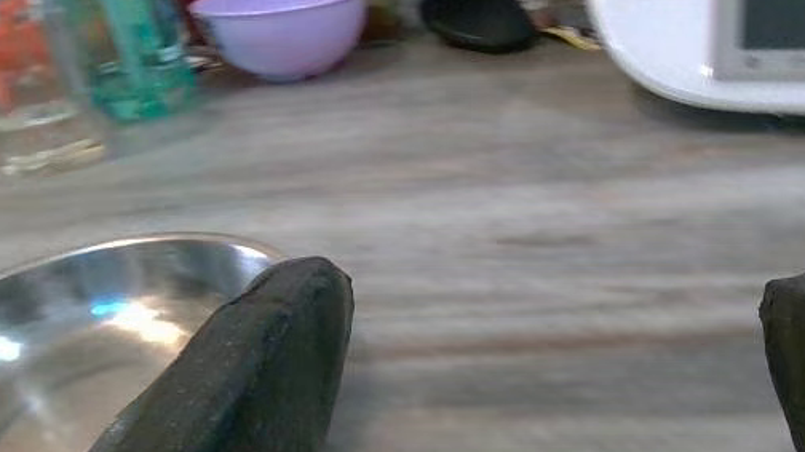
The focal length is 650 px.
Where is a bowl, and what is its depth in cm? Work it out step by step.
Pixel: (281, 31)
Edge pixels: (209, 41), (364, 21)
Span in pixels = √((364 − 209)² + (41 − 21)²) = 156 px
Real span ≈ 12.3 cm
Distance from the camera = focal length × real span / span in pixels = 650 × 12.3 / 156 = 51.3 cm
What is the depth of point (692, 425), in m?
0.187
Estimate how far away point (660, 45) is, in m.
0.371
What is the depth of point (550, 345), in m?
0.221
